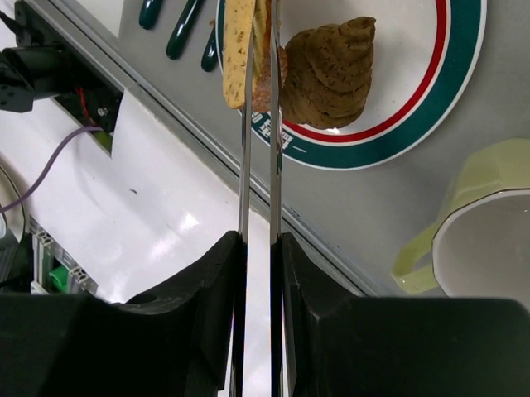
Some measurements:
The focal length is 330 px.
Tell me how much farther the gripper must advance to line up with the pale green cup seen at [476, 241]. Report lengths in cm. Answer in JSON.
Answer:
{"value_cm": 2.0}
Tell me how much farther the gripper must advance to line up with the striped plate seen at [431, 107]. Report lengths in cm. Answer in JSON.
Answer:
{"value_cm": 11.4}
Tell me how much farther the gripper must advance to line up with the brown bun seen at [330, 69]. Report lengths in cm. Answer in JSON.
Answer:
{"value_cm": 10.9}
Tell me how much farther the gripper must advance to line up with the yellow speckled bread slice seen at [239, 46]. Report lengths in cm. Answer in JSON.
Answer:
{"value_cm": 12.1}
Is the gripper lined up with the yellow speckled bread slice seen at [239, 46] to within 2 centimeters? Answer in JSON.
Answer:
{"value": false}
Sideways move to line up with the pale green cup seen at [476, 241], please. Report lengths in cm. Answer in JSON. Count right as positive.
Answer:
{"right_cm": 12.5}
